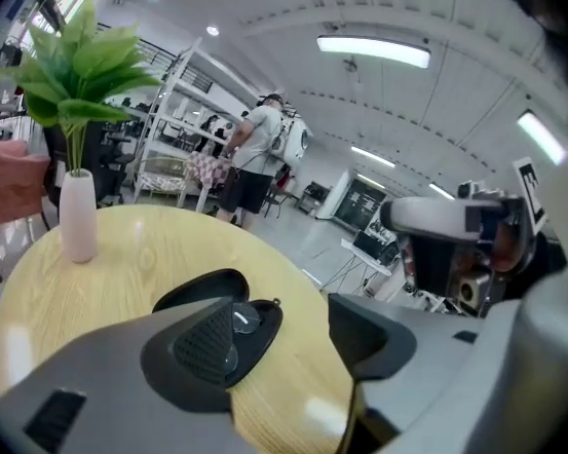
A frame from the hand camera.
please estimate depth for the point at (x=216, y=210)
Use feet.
roughly 6.6 feet

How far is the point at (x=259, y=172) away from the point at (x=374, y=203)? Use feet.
roughly 17.2 feet

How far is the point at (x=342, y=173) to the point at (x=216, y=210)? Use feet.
roughly 14.8 feet

